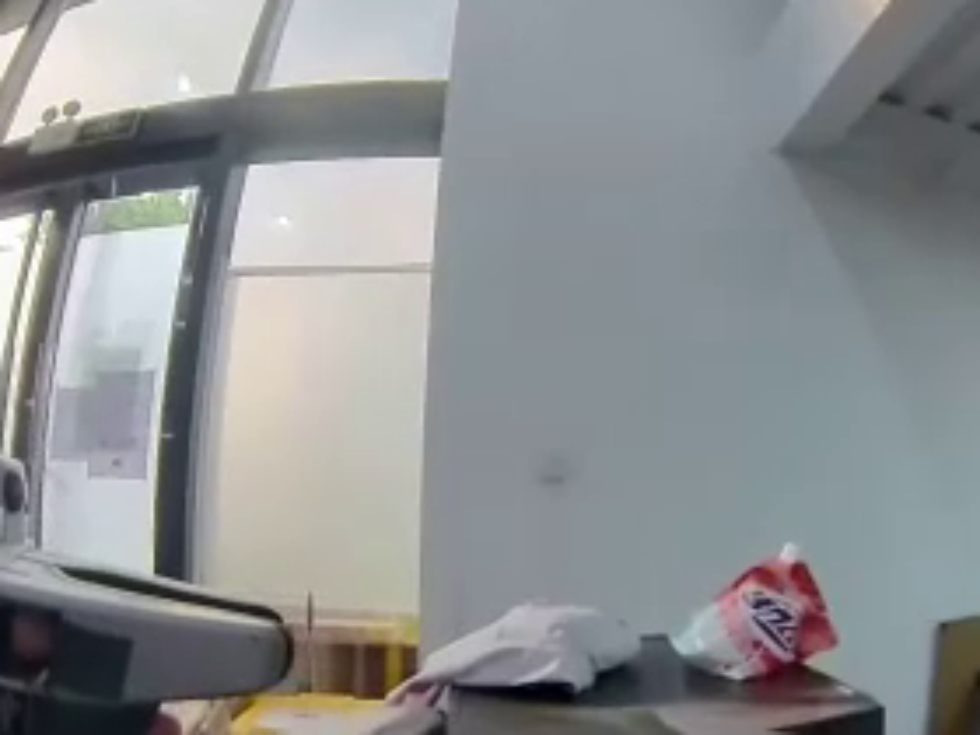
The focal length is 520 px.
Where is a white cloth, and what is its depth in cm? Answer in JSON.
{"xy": [537, 645], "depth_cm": 74.5}
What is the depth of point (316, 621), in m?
1.775
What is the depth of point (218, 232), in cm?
180.2
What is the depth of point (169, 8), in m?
1.918
